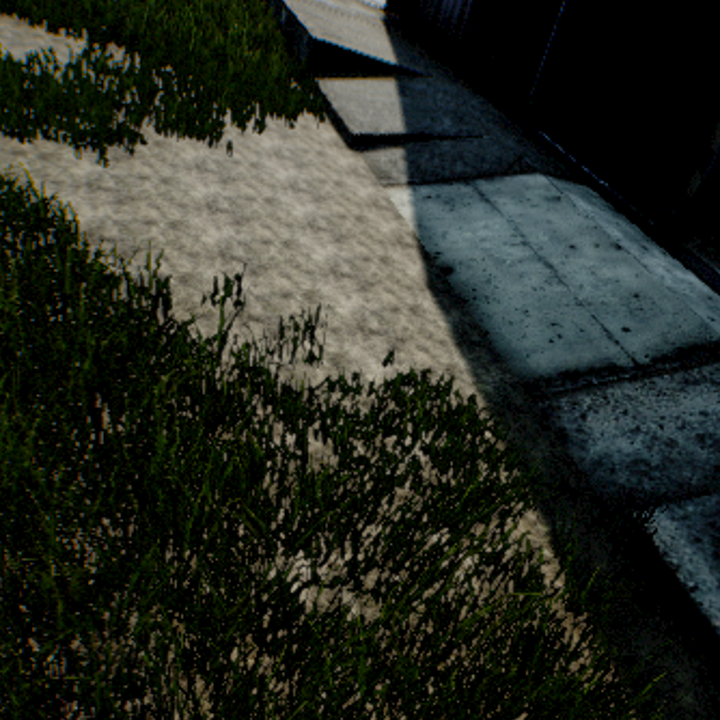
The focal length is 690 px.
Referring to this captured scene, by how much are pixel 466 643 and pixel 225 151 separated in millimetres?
6974

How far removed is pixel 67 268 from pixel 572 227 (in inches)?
231

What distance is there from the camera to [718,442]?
5.21 metres

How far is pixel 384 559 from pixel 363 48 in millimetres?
11866

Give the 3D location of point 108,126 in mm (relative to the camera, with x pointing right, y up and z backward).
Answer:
(-2412, 2256, -7990)

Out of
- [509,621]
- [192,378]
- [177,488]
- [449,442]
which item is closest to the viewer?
[509,621]

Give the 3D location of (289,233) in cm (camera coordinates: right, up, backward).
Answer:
(-61, 118, -734)

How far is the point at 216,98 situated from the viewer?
10.1 m

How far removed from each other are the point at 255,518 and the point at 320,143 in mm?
7863

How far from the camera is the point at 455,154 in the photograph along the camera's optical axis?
10376 mm

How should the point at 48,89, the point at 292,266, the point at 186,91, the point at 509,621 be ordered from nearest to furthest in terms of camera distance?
the point at 509,621 → the point at 292,266 → the point at 48,89 → the point at 186,91

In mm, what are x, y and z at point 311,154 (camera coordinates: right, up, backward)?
(-511, 2572, -9727)

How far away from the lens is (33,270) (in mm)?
5203

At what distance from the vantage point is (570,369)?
20.0 feet

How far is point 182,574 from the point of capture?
9.88 feet

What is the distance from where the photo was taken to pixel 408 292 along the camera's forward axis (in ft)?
22.8

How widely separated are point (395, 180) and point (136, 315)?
5.73 meters

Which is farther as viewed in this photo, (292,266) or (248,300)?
(292,266)

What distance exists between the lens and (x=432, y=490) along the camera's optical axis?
403 centimetres

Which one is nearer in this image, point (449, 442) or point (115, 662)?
point (115, 662)

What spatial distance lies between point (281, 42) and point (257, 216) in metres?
7.15

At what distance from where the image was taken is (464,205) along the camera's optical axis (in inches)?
353

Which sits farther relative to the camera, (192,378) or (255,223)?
(255,223)
